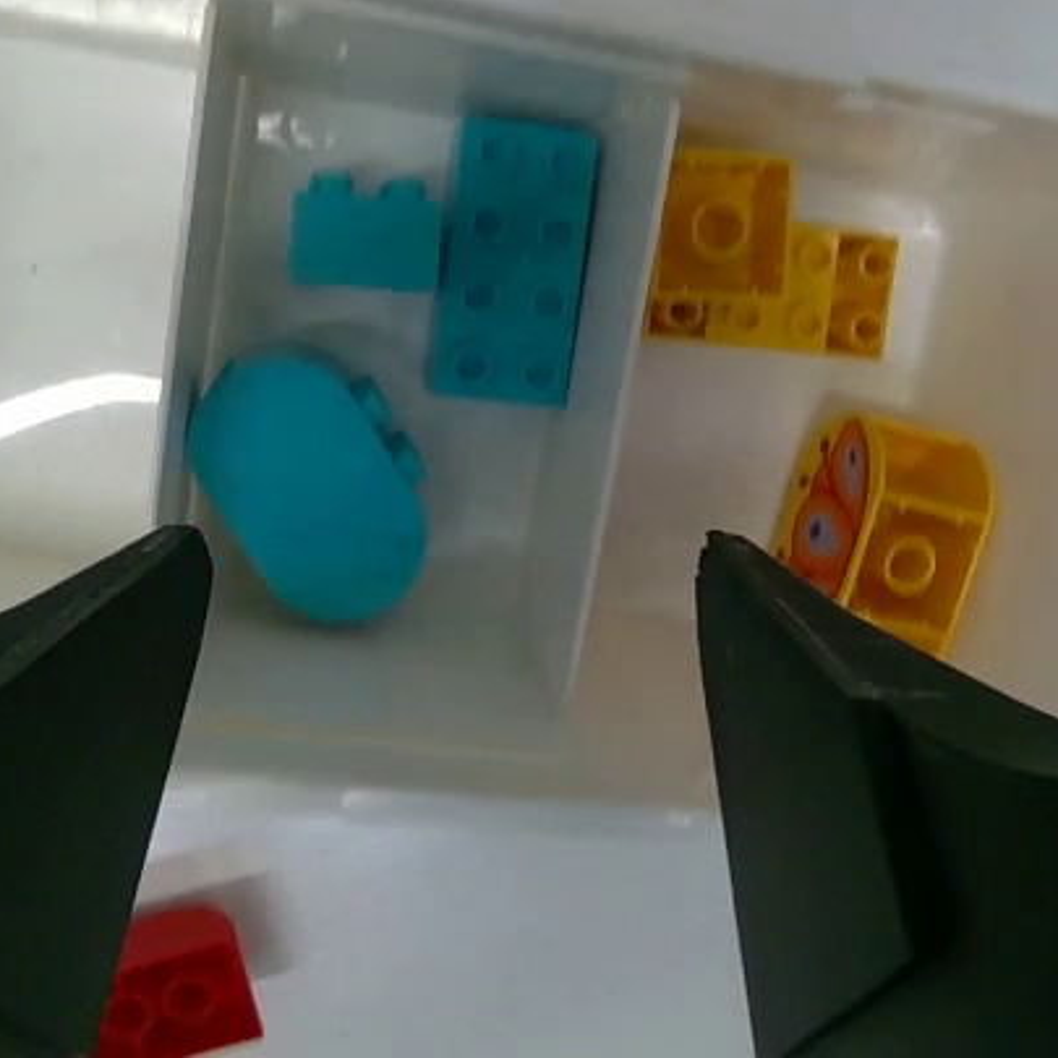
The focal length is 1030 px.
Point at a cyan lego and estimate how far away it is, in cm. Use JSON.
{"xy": [351, 241], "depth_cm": 21.7}
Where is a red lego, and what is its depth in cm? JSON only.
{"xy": [181, 999], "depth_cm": 25.9}
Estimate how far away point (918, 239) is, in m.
0.273
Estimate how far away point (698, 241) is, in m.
0.223
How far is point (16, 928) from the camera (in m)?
0.094
